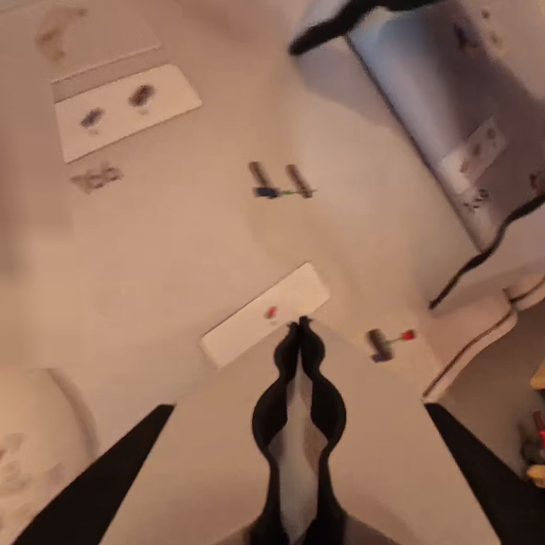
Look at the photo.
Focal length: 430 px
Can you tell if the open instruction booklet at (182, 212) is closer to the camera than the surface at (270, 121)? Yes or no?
Yes.
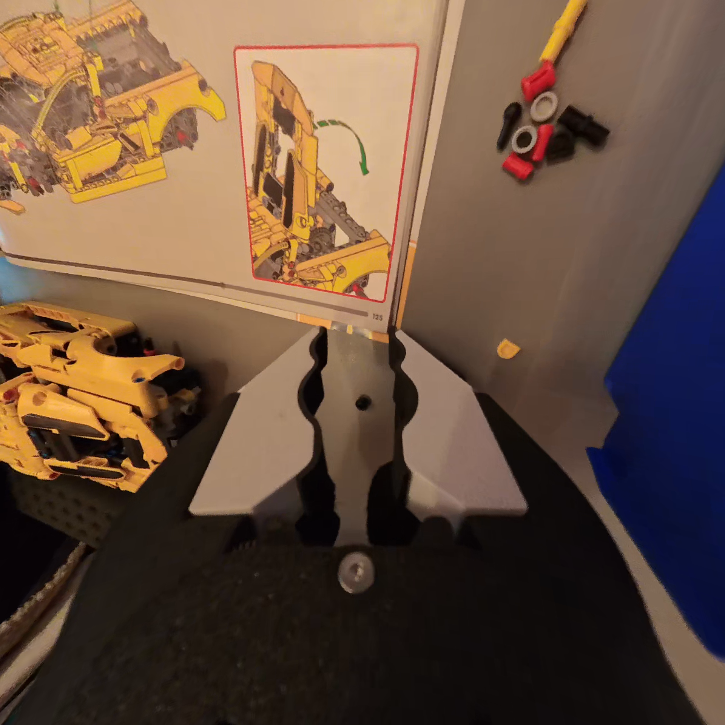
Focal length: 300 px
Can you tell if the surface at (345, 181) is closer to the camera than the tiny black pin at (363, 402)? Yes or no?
Yes.
